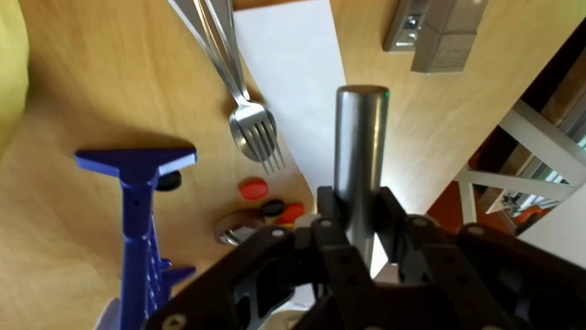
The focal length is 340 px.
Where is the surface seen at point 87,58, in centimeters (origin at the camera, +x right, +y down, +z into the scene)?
(-14.3, -7.5, 23.2)

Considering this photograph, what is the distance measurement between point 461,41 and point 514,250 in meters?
0.167

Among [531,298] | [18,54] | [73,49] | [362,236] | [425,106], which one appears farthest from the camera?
[425,106]

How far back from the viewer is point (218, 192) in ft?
1.269

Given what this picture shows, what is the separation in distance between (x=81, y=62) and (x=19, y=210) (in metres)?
0.194

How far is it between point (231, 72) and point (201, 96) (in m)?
0.037

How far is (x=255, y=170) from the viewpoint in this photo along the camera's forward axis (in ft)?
1.217

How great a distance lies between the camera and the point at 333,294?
87 mm

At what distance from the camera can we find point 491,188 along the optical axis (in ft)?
1.990

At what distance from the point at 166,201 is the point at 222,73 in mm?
188

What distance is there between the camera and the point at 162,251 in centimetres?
45.9

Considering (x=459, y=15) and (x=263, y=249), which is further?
(x=459, y=15)

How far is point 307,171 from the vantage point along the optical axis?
389 millimetres

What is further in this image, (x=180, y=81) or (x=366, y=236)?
(x=180, y=81)

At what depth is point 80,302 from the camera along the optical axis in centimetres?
51.4

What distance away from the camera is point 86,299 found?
0.511 meters

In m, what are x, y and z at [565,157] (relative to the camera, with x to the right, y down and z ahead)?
(0.351, -0.012, 0.437)

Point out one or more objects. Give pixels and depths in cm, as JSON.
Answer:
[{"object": "shiny metal handle", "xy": [361, 137], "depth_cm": 14.4}, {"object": "stapler", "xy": [450, 36], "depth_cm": 22.1}]
